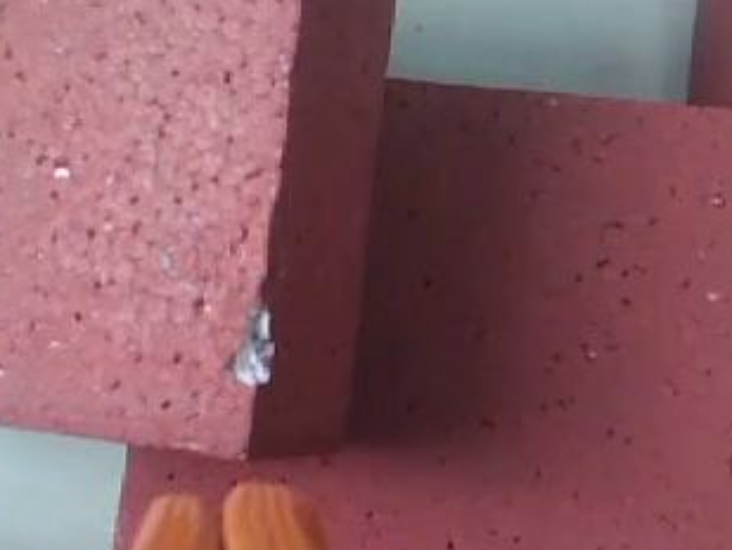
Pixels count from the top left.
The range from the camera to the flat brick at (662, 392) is 24 cm.
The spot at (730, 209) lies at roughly 24 cm from the camera.
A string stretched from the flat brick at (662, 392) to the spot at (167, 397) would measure 10 cm.
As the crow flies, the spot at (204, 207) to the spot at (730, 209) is 11 cm.
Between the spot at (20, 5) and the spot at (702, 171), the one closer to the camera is the spot at (20, 5).
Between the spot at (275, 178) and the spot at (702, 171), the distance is 10 cm.
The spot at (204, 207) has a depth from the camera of 19 cm.
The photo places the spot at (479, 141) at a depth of 24 cm.
